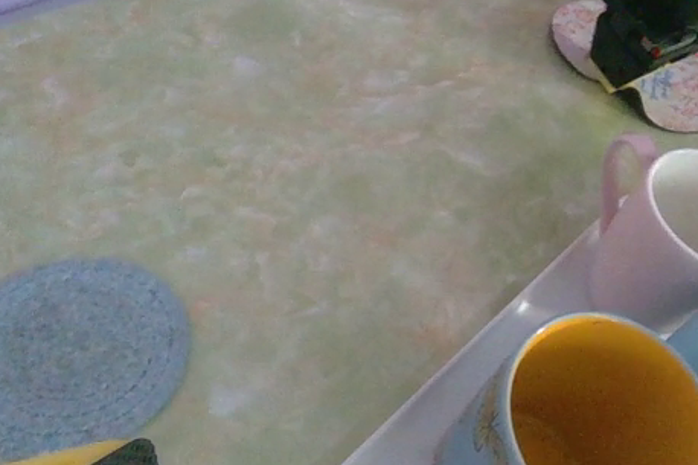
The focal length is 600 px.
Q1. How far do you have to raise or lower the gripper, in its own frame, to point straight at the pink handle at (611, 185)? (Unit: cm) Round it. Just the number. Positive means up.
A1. -7

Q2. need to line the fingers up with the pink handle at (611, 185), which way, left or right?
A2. right

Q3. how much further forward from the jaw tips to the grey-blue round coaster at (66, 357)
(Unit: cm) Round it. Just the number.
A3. 15

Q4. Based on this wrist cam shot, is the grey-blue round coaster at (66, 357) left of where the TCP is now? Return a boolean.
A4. True

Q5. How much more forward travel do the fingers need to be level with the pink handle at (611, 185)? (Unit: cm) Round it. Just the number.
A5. 28

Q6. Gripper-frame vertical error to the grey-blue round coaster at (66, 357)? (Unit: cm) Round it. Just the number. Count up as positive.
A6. -11

